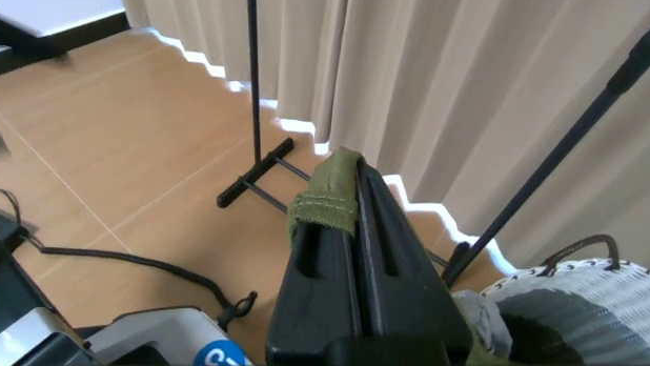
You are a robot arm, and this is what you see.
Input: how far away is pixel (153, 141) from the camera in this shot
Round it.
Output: 125 centimeters
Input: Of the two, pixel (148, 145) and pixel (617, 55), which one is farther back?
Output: Pixel (148, 145)
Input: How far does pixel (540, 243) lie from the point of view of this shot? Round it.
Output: 102 centimeters
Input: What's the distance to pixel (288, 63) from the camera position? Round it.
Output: 110 centimeters
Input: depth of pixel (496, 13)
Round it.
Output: 71 centimeters
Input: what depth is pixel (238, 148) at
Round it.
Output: 125 centimeters
